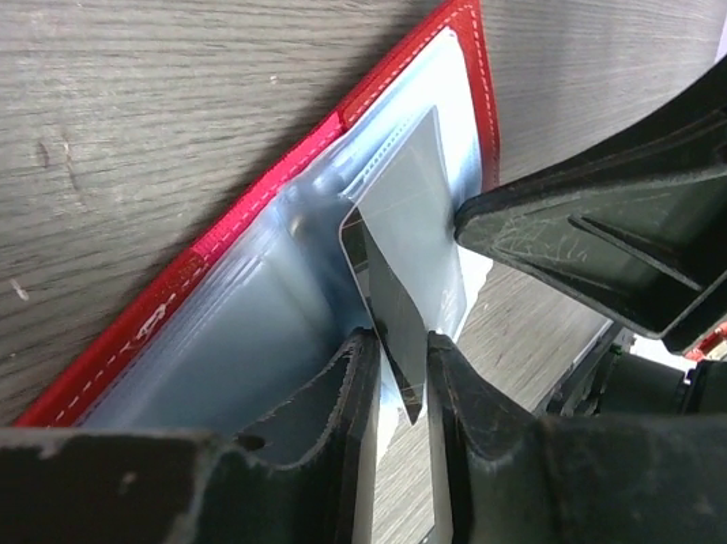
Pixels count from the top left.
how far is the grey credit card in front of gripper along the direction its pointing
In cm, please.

2.3 cm

